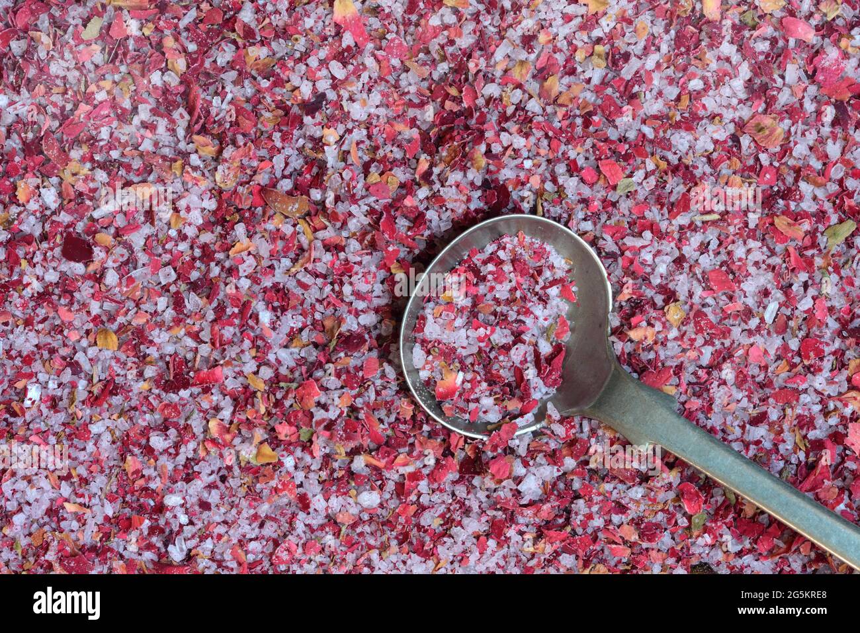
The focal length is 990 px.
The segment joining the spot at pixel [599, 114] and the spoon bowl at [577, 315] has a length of 3.8 cm.
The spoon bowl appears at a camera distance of 18.0 cm.
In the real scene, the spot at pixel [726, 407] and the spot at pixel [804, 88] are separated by 6.2 cm, point to point.
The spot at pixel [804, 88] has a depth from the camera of 18.7 cm.
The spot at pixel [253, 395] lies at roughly 18.2 cm from the camera.
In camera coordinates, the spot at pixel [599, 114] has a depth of 18.5 cm.
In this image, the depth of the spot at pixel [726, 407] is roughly 18.3 cm.
